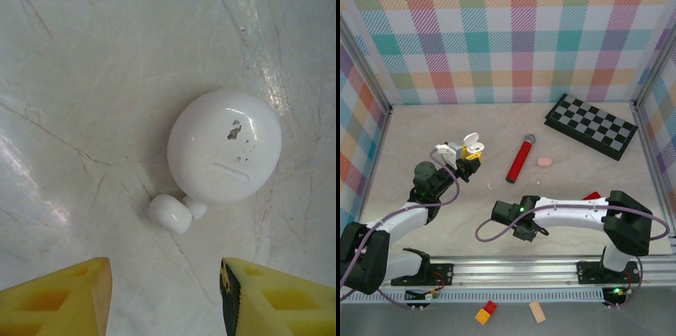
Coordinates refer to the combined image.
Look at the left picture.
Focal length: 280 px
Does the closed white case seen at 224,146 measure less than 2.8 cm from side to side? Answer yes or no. no
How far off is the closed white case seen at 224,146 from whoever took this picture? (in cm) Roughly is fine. Depth: 10 cm.
